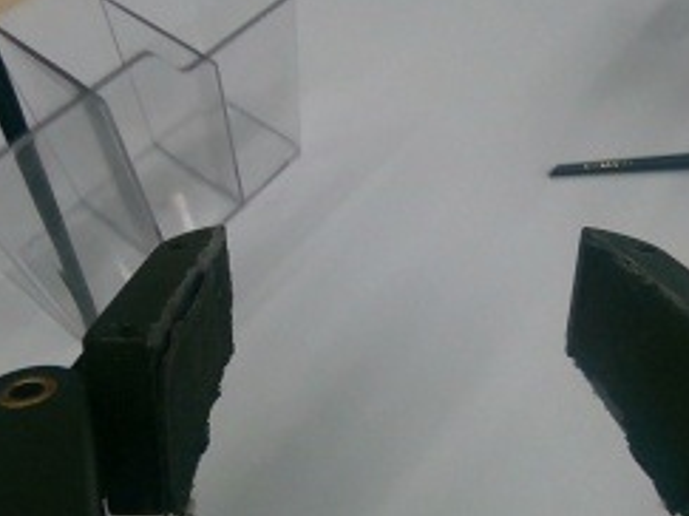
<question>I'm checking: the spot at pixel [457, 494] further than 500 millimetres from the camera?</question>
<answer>No</answer>
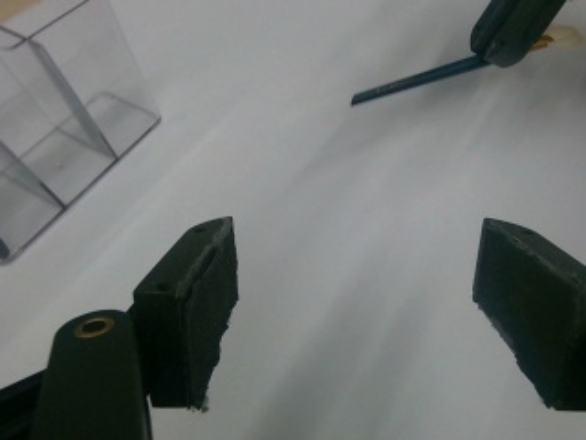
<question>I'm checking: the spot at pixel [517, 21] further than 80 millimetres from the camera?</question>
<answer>Yes</answer>
